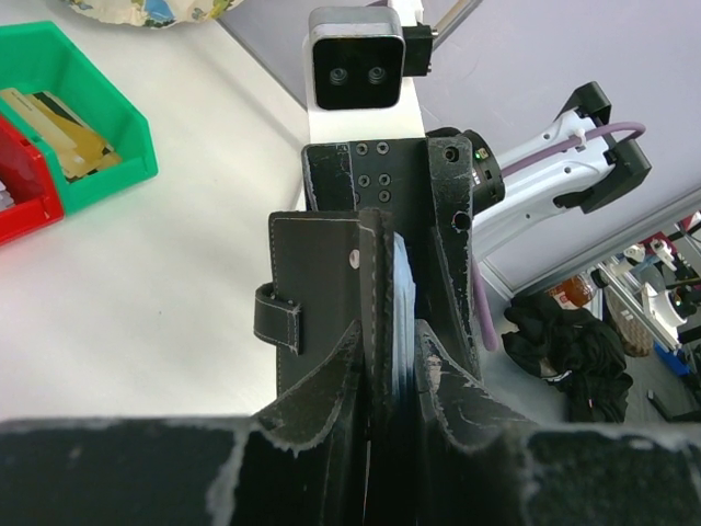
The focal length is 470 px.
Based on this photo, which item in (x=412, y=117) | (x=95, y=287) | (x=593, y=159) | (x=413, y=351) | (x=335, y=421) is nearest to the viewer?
(x=335, y=421)

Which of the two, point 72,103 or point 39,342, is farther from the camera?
point 72,103

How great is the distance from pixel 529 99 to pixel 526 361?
18.35 inches

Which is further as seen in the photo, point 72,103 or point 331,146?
point 72,103

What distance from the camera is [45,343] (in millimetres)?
455

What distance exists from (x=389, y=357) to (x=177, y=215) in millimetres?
552

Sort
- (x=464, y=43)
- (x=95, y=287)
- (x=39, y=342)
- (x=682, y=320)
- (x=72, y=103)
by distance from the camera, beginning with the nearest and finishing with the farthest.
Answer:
(x=39, y=342), (x=95, y=287), (x=72, y=103), (x=464, y=43), (x=682, y=320)

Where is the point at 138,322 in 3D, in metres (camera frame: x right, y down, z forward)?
(-0.218, 0.062, 0.511)

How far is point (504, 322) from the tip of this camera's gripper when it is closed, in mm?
826

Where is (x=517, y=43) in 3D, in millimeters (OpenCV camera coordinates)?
(264, -347, 723)

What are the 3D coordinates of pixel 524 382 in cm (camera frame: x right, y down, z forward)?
(32.5, 22.4, 85.5)

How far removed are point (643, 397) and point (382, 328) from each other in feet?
12.08

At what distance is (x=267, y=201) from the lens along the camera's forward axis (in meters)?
0.70

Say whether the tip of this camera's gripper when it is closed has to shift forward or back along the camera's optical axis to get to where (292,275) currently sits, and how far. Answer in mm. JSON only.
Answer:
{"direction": "forward", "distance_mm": 41}

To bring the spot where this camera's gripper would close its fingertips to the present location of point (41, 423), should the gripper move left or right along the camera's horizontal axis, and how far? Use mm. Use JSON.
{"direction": "left", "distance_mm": 35}

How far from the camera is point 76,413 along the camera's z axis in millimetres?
443

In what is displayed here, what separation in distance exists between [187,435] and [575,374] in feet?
3.24

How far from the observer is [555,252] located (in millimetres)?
893

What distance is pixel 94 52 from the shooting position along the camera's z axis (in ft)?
2.12

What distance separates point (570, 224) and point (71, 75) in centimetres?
78.9

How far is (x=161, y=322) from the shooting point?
526mm

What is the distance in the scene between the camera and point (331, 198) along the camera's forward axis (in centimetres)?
21.3

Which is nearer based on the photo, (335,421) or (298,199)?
(335,421)

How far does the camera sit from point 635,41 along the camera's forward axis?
2.141 feet

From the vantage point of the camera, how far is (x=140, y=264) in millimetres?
543

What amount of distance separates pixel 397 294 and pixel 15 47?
0.58m

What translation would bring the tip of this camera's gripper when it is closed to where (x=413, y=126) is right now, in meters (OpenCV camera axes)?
(0.019, -0.087, 0.086)
